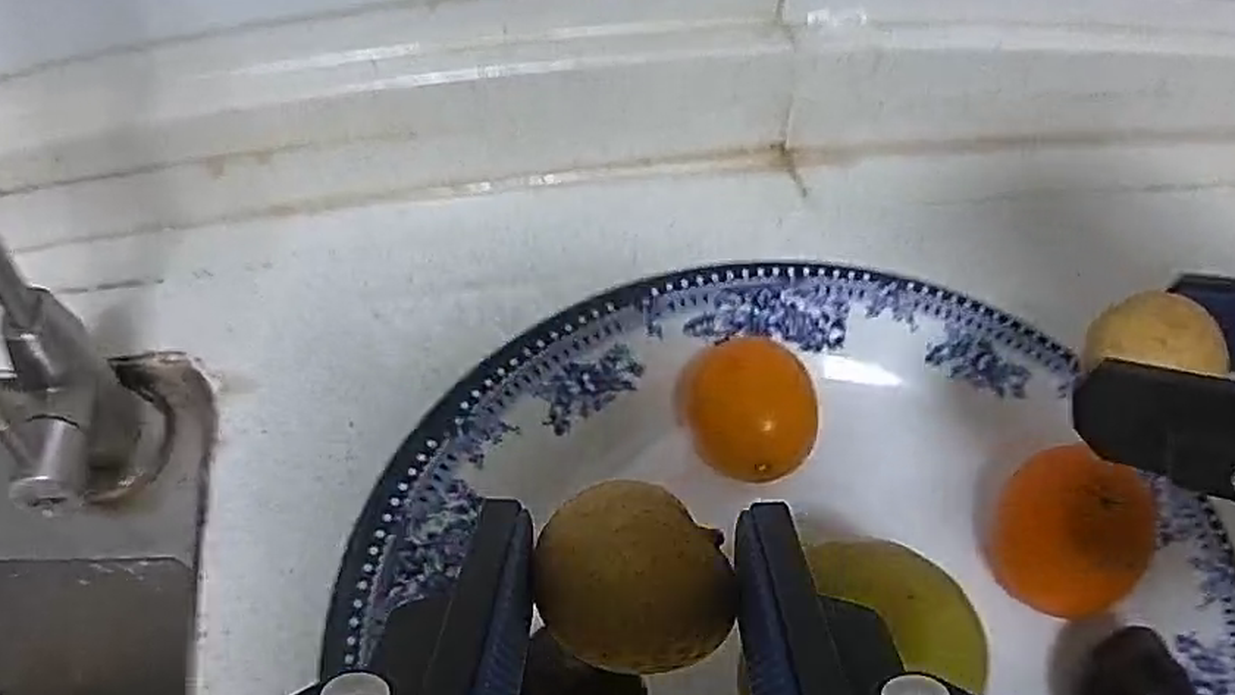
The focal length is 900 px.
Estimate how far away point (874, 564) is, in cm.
15.9
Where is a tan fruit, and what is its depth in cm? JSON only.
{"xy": [630, 576], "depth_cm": 11.4}
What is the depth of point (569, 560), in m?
0.12
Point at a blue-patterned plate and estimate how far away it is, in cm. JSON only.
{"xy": [940, 391], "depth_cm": 22.8}
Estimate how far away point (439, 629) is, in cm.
8.8
